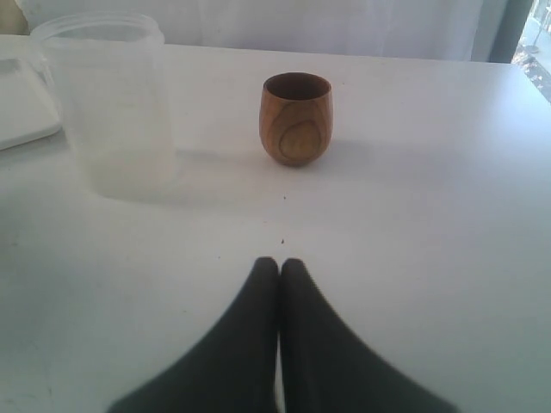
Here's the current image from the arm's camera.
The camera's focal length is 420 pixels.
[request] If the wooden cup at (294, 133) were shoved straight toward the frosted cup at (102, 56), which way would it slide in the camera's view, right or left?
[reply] left
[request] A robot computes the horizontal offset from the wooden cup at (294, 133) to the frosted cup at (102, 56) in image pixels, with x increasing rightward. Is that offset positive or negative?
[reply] negative
